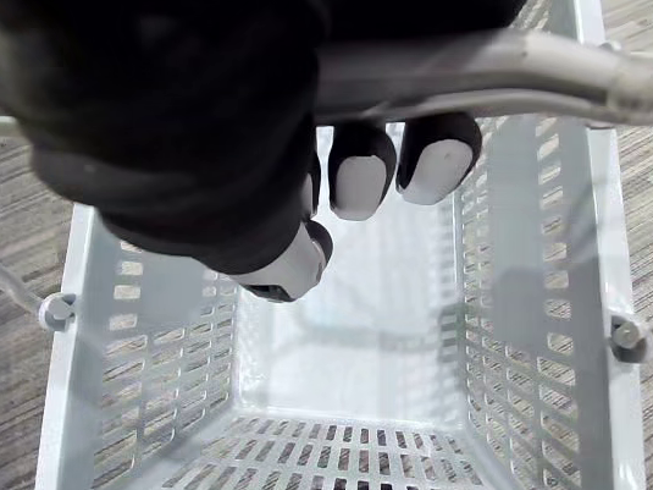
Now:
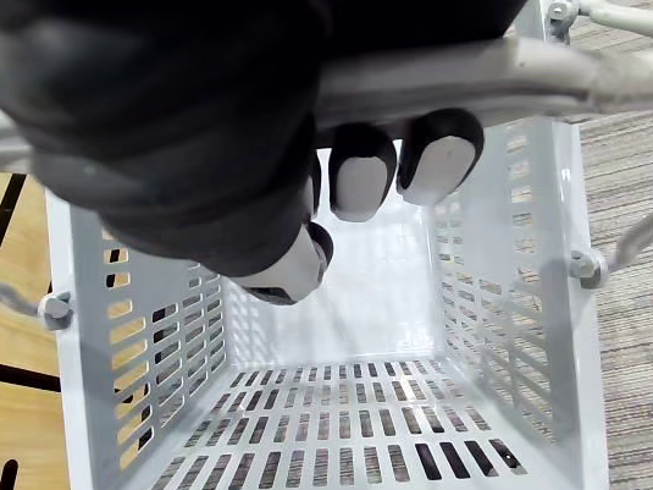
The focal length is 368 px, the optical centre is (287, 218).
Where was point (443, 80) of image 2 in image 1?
moved
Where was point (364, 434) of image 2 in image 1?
out of view
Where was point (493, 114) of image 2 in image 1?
on the gripper
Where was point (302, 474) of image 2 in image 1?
out of view
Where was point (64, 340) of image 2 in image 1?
moved
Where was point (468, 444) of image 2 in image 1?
out of view
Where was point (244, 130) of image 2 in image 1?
on the gripper
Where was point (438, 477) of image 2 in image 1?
out of view
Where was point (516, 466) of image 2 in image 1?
out of view
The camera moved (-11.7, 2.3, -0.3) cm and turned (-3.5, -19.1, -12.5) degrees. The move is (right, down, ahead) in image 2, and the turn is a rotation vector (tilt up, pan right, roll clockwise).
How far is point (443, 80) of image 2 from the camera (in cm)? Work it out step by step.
Match in image 1: it moved, so can't triangulate
Estimated depth ≈ 7.0 cm
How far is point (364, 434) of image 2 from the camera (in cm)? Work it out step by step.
Match in image 1: out of view, so can't triangulate
Estimated depth ≈ 25.1 cm
